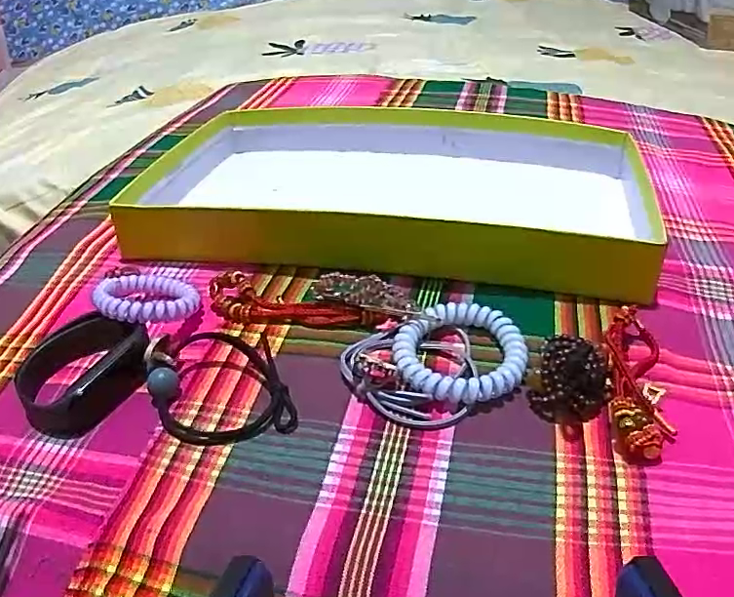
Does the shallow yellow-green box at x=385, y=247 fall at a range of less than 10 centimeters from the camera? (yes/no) no
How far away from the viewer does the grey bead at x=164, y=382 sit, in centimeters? 22.3
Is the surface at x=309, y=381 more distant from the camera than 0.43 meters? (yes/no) no
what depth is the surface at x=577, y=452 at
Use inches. 7.6
